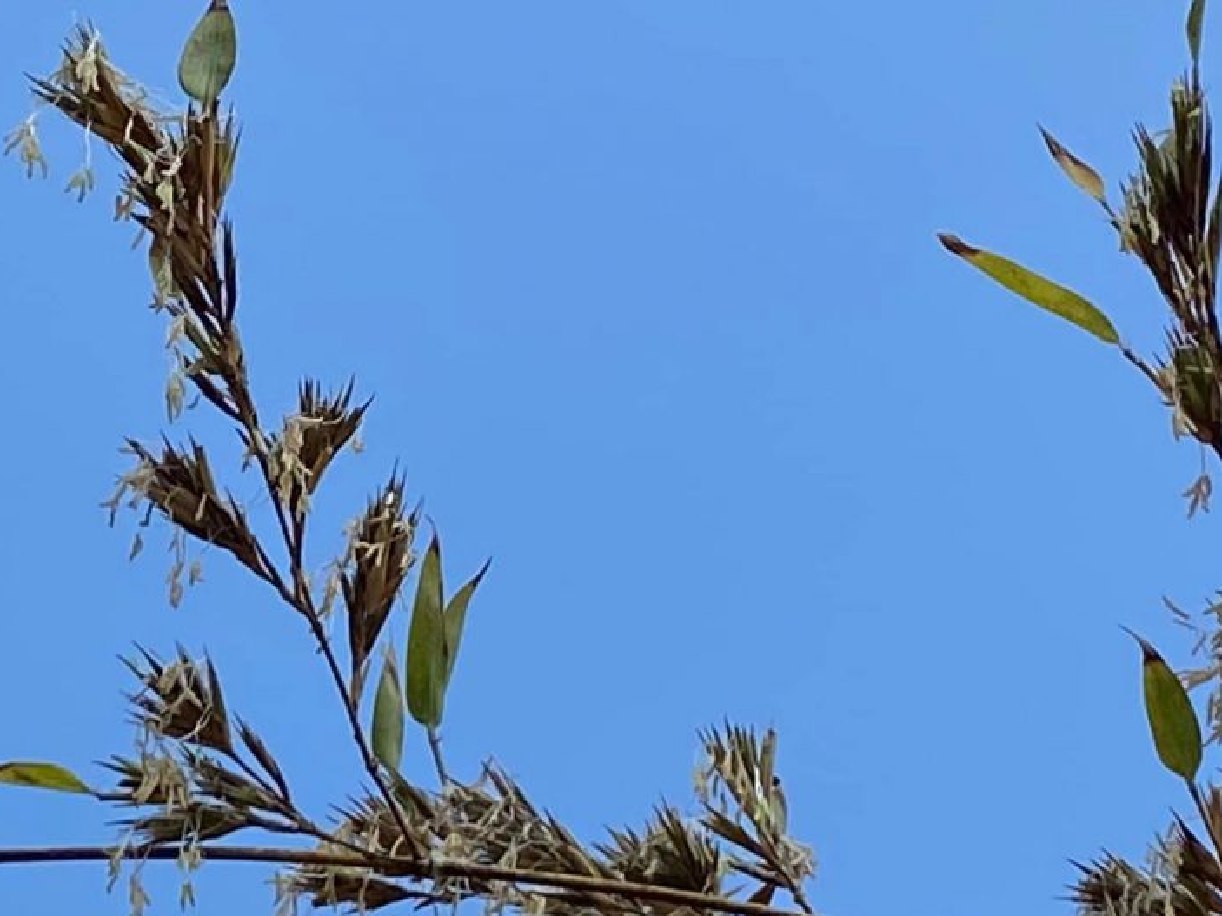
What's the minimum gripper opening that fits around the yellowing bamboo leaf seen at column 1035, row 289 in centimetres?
0.8
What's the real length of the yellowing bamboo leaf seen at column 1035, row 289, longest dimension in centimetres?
5.7
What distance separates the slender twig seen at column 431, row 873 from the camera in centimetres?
95.1
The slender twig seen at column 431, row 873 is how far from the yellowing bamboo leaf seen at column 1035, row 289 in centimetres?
23.5
